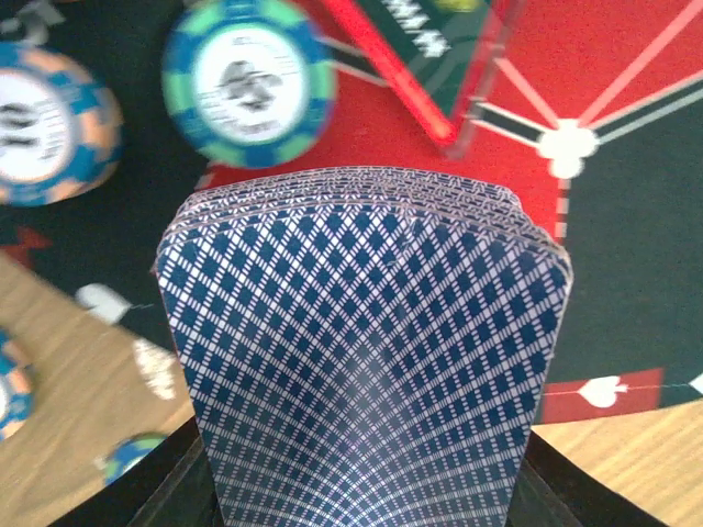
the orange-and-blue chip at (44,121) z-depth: 11 centimeters
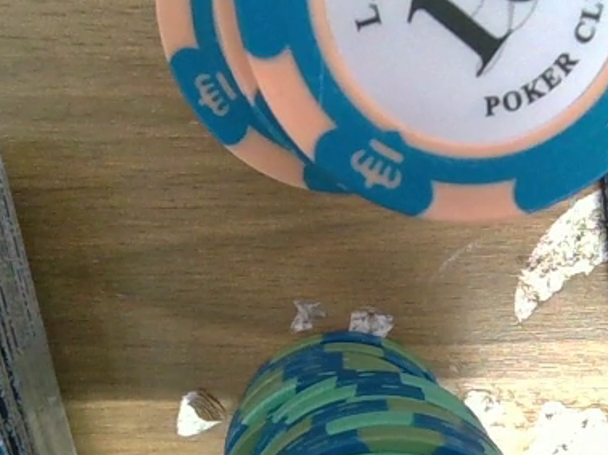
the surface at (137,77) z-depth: 11 centimeters
